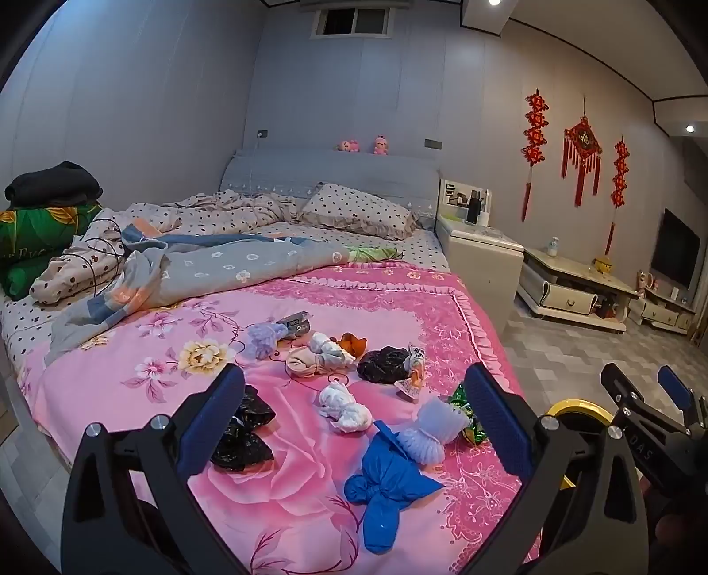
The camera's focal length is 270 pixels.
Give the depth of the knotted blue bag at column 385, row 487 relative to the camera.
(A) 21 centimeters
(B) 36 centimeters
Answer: A
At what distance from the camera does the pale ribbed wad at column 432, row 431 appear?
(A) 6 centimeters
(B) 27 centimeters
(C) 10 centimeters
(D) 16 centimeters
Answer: B
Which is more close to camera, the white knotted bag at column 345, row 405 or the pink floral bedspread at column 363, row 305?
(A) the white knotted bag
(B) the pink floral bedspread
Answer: A
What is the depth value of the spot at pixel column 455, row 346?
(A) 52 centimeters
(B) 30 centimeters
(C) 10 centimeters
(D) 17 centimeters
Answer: A
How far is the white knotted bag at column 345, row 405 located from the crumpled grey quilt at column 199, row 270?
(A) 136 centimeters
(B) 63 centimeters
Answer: B
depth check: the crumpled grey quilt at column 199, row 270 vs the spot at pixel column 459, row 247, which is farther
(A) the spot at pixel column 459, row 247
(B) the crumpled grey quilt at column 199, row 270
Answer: A
